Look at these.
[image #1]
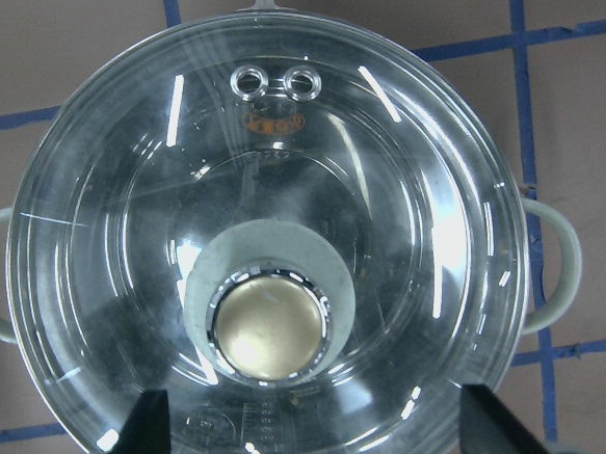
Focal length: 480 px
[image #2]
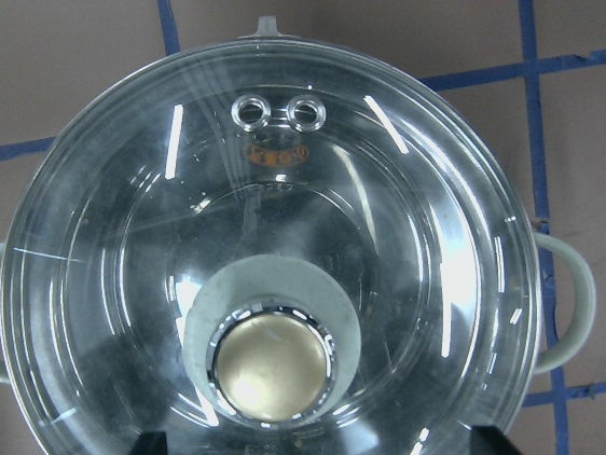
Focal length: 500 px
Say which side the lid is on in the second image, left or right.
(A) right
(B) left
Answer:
(B)
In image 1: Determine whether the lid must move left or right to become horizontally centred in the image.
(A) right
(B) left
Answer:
(A)
